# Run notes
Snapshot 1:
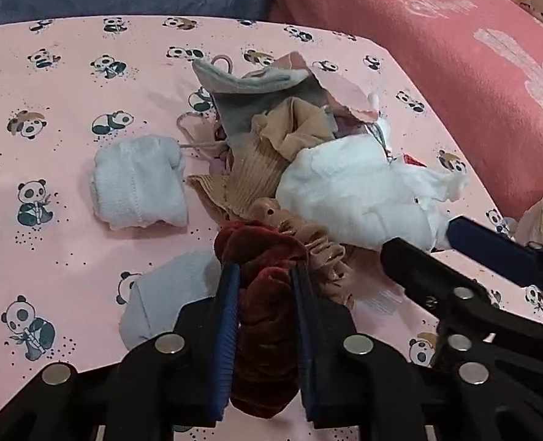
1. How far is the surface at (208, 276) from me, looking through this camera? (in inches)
7.0 in
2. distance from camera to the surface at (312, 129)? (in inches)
8.1 in
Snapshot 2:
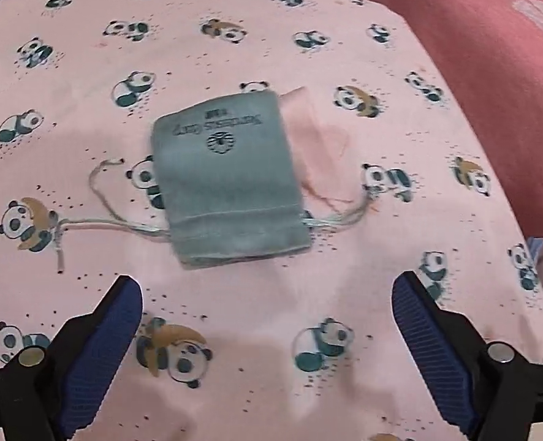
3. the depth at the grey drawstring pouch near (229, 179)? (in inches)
7.7 in
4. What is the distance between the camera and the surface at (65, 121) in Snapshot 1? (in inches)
9.8 in
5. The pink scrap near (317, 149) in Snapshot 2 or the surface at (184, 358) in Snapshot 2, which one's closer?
the surface at (184, 358) in Snapshot 2
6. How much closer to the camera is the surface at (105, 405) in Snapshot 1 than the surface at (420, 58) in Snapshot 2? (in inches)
9.4 in
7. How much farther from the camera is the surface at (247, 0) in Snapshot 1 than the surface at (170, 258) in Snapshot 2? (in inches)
18.0 in
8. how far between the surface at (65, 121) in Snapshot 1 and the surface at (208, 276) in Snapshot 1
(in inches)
7.0 in
